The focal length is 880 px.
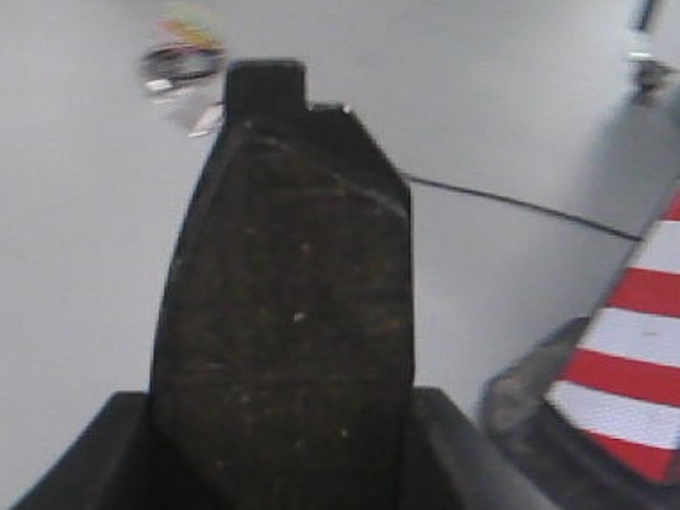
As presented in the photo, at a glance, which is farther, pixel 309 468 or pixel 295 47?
pixel 295 47

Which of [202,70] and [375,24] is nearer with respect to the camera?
[202,70]

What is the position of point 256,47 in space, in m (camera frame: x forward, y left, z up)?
(2.123, 0.204, 0.508)

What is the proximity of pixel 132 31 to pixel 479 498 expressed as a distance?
2.203m

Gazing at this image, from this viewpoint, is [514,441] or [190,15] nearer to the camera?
[514,441]

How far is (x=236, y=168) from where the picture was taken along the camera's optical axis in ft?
0.412

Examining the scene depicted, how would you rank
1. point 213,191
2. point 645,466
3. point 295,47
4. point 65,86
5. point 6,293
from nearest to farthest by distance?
1. point 213,191
2. point 645,466
3. point 6,293
4. point 65,86
5. point 295,47

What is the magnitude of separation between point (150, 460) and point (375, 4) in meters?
2.302

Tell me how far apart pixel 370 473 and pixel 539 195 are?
167.1cm

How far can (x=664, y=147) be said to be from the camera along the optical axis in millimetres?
1896

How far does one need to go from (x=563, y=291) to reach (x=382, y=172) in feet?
4.832

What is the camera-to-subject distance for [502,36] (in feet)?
7.265

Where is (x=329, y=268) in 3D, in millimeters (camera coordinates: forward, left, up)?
(133, 2, -2)

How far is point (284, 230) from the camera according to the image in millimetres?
132

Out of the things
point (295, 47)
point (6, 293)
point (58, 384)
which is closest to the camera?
point (58, 384)

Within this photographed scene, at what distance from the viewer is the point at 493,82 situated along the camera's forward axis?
205.6 cm

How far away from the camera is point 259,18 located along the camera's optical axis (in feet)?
7.331

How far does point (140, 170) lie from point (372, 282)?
1.665 metres

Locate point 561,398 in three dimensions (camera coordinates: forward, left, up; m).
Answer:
(1.225, -0.298, -0.194)

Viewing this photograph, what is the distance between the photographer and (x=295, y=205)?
131mm

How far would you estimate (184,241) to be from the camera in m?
0.143

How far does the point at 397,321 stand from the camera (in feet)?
0.444
